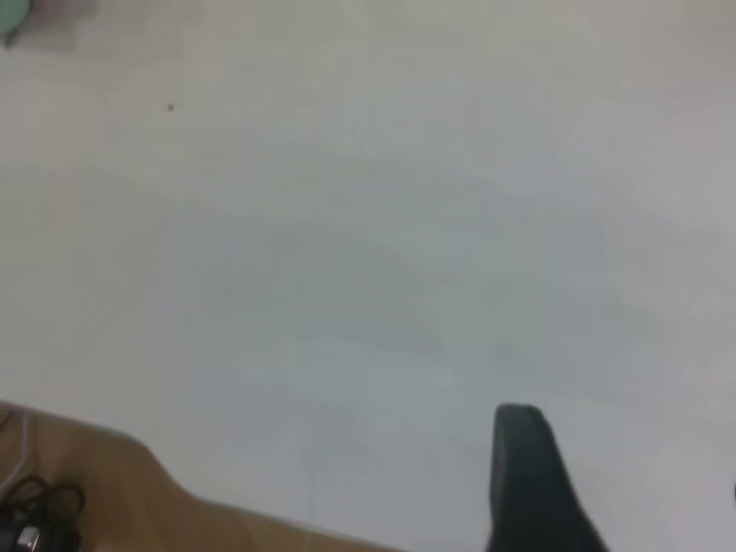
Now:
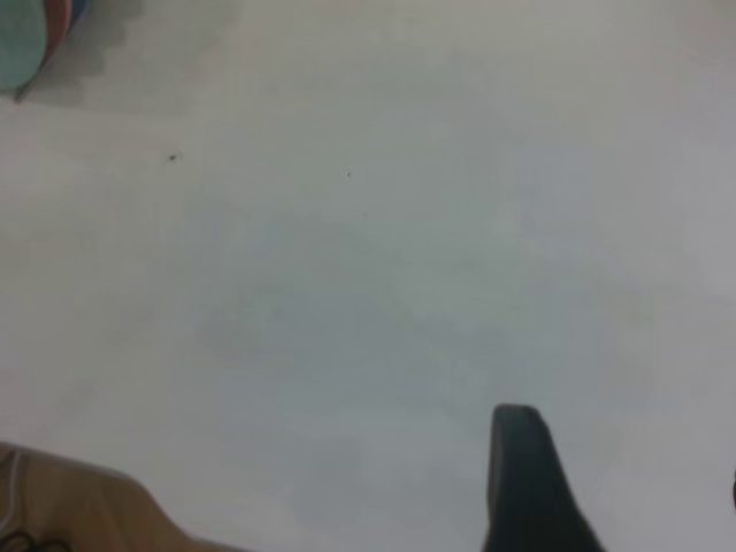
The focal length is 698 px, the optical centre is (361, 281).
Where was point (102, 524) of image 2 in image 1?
[114, 469]
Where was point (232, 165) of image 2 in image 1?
[232, 114]
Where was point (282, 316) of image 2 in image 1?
[284, 274]
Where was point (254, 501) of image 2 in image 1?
[257, 462]
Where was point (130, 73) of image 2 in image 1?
[124, 16]
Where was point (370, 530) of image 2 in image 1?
[374, 491]
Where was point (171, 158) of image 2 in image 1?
[168, 108]
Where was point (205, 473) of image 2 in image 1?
[207, 433]
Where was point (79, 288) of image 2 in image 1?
[76, 244]
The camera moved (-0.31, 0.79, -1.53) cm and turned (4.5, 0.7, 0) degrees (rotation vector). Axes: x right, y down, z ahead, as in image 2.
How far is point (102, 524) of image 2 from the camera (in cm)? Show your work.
In image 1: (114, 469)
Lens distortion: small
Corrected for the turn = (114, 469) rotated by (-4.5, -0.7, 0) degrees = (98, 530)
Parallax in y = 530 − 524 = 6 px, too small to triangulate
Depth ≈ 136.1 cm
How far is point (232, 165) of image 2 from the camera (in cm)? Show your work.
In image 1: (232, 114)
Lens distortion: small
Corrected for the turn = (232, 114) rotated by (-4.5, -0.7, 0) degrees = (225, 171)
Parallax in x = 225 − 232 = -7 px, too small to triangulate
Depth ≈ 57.5 cm
